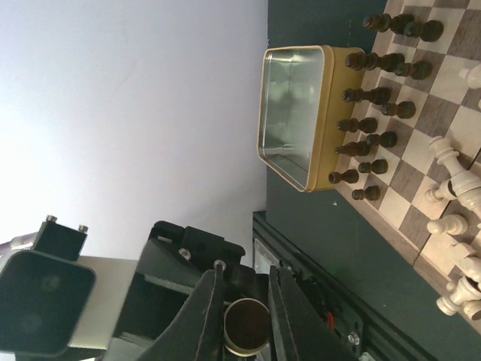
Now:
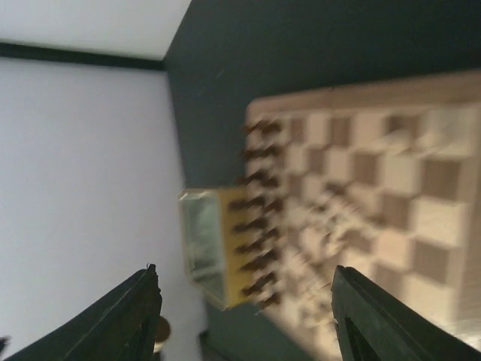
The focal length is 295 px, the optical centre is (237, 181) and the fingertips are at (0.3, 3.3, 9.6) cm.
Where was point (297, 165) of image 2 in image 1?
out of view
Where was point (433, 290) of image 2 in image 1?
out of view
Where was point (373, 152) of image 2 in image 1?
out of view
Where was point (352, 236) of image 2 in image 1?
out of view
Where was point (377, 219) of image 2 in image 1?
out of view
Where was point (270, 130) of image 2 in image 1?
out of view
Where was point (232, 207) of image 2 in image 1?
[350, 64]
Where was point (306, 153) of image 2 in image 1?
out of view
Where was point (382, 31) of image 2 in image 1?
out of view
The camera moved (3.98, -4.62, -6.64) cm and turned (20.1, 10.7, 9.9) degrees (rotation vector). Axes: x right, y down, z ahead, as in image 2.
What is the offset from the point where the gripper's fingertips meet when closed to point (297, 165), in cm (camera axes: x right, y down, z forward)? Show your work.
In image 1: out of view, so can't triangulate
Estimated depth ≈ 32.3 cm
Right of the camera = (x - centre x) × depth / focal length = (297 - 237) × 32.3 / 295 = 6.6 cm
Down from the camera = (y - centre y) × depth / focal length = (165 - 181) × 32.3 / 295 = -1.8 cm
Offset = (right, down, depth) - fingertips = (6.6, -1.8, 32.3) - (0.3, 3.3, 9.6) = (6.3, -5.1, 22.7) cm
Between the fingers? no
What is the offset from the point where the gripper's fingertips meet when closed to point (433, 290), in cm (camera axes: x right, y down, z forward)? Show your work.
In image 1: out of view, so can't triangulate
Estimated depth ≈ 21.2 cm
Right of the camera ≈ 14.3 cm
Down from the camera ≈ 8.0 cm
Offset = (right, down, depth) - fingertips = (14.3, 8.0, 21.2) - (0.3, 3.3, 9.6) = (14.0, 4.7, 11.6) cm
Between the fingers? no
